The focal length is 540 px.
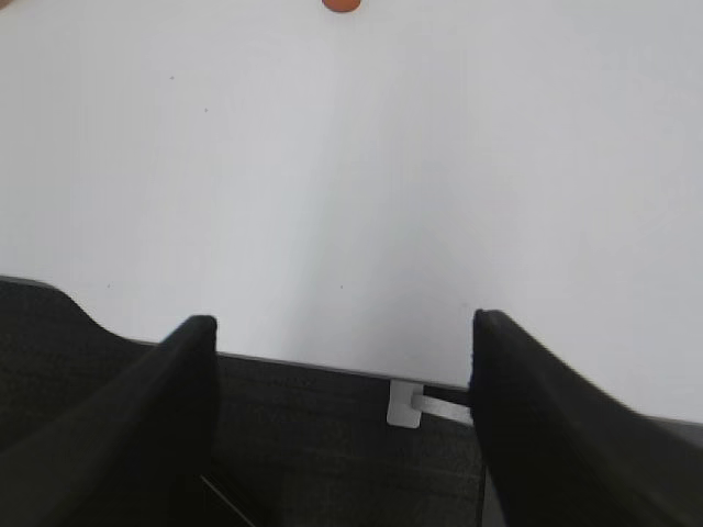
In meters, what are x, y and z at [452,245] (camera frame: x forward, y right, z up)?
(0.335, 0.061, -0.001)

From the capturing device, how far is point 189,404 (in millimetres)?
98

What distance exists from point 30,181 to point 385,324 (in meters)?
0.229

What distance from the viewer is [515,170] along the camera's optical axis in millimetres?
354

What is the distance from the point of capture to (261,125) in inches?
13.75

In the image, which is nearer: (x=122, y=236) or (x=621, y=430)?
(x=621, y=430)

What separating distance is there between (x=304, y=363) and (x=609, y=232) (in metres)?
0.209

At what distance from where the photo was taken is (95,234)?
0.320 metres

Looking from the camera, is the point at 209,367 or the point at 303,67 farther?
the point at 303,67

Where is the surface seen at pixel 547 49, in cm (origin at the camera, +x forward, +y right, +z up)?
(38.4, 13.7, 13.7)

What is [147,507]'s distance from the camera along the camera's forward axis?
0.079 metres

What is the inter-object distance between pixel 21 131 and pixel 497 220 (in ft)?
0.987

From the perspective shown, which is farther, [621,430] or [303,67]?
[303,67]

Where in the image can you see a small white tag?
(405, 403)

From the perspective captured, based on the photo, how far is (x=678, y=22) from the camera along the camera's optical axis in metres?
0.401

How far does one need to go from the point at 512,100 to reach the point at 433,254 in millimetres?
126

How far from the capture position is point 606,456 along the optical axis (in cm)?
6.9

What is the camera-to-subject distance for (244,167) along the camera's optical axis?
0.340 meters
